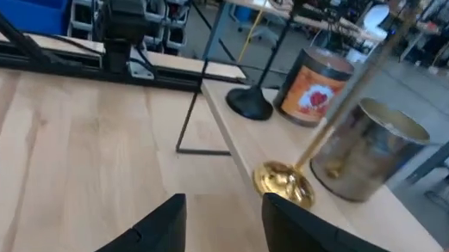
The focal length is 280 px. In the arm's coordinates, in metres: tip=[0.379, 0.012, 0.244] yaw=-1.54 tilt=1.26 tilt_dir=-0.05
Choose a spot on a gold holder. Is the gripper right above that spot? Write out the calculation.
Gold holder: at (284, 180)
Spot straight below the gripper: below the picture
Offset right in the picture ~ 0.100 m
Offset up in the picture ~ 0.124 m
Picture right, in the arm's axes = (cos(yaw), sin(yaw)) = (cos(-1.54), sin(-1.54)) = (0.031, -1.000)
Picture up, in the arm's axes = (-sin(yaw), cos(yaw)) = (1.000, 0.031)
Move = offset right * picture right + offset up * picture up = 0.100 * (0.031, -1.000) + 0.124 * (1.000, 0.031) = (0.127, -0.096) m
New position = tip + move = (0.379, 0.012) + (0.127, -0.096) = (0.506, -0.084) m
Length of the move = sqrt(0.127**2 + (-0.096)**2) = 0.159 m
Lined up (within 0.02 m)? 0.159 >= 0.02, so no
